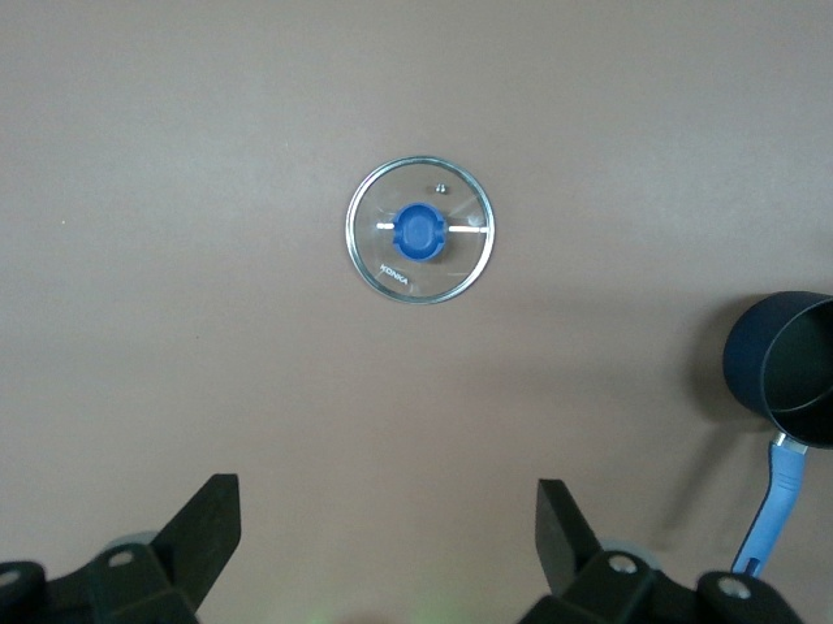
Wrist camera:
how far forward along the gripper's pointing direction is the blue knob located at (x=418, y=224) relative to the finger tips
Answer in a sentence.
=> The along-axis distance from the fingertips to the blue knob located at (x=418, y=224) works out to 15.1 inches.
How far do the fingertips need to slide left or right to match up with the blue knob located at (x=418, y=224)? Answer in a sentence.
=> The arm's lateral step to align the jaws with the blue knob located at (x=418, y=224) is 0.3 inches to the right.
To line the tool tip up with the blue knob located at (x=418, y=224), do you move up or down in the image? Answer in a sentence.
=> To line up on the blue knob located at (x=418, y=224), the camera view shows the gripper should go up.
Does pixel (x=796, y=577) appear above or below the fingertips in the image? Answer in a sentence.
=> Pixel (x=796, y=577) appears below the fingertips in the image.
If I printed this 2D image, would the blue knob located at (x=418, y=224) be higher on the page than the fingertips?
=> Yes.
